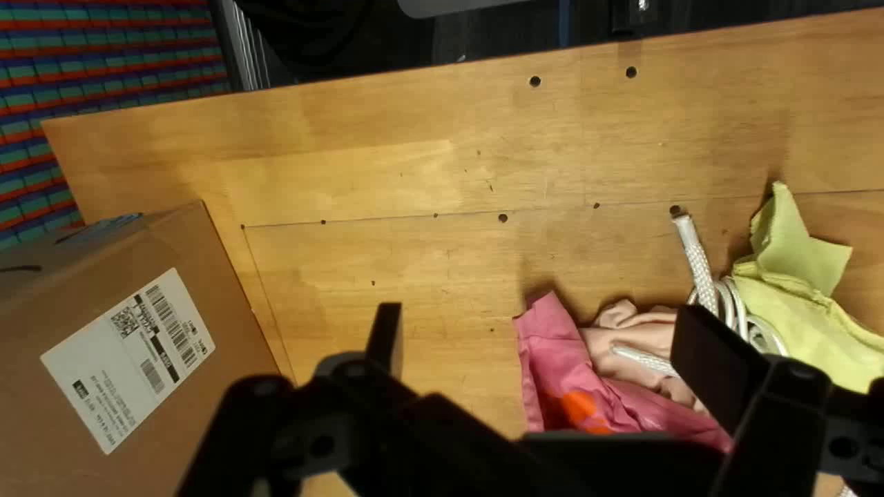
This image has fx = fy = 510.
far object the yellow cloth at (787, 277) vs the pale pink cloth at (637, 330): the pale pink cloth
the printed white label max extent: 15 centimetres
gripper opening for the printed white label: 10 centimetres
